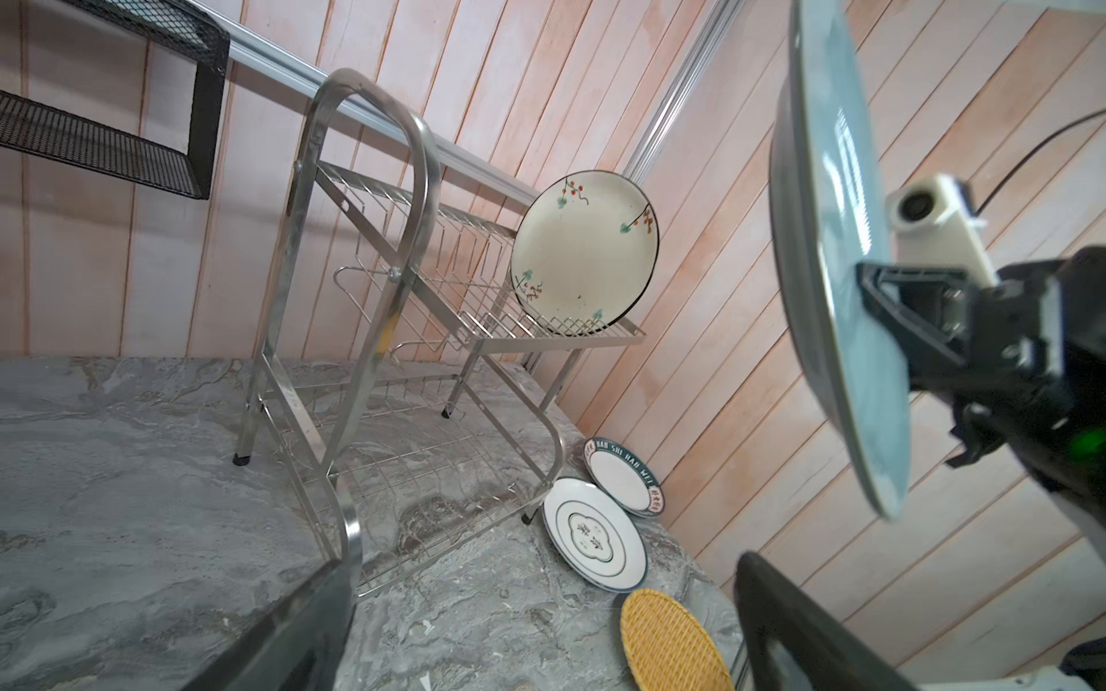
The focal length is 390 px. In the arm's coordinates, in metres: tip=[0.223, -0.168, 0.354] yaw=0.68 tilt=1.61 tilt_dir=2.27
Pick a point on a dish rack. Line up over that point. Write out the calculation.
Dish rack: pixel (422, 144)
Spot straight below the gripper: below the image
Error right in the image ≈ -0.106 m
Error up in the image ≈ 0.200 m
Image right, in the arm's axes = (cos(yaw), sin(yaw)) = (cos(0.68), sin(0.68)) = (0.778, 0.629)
Image up, in the arm's axes = (-sin(yaw), cos(yaw)) = (-0.629, 0.778)
Move = error right × image right + error up × image up = -0.106 × (0.778, 0.629) + 0.200 × (-0.629, 0.778) = (-0.208, 0.089) m
Goal = tip + move = (0.223, -0.168) + (-0.208, 0.089) = (0.015, -0.079) m
Length of the move = √((-0.208)² + 0.089²) = 0.226 m
Lined up before moving (within 0.02 m)? 0.226 ≥ 0.02, so no
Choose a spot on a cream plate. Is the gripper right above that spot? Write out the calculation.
Cream plate: pixel (584, 252)
Spot straight below the gripper: below the image
Error right in the image ≈ 0.059 m
Error up in the image ≈ 0.440 m
Image right, in the arm's axes = (cos(yaw), sin(yaw)) = (cos(0.68), sin(0.68)) = (0.778, 0.629)
Image up, in the arm's axes = (-sin(yaw), cos(yaw)) = (-0.629, 0.778)
Move = error right × image right + error up × image up = 0.059 × (0.778, 0.629) + 0.440 × (-0.629, 0.778) = (-0.231, 0.379) m
Goal = tip + move = (0.223, -0.168) + (-0.231, 0.379) = (-0.008, 0.211) m
Length of the move = √((-0.231)² + 0.379²) = 0.444 m
Lined up (within 0.02 m)? 0.444 ≥ 0.02, so no
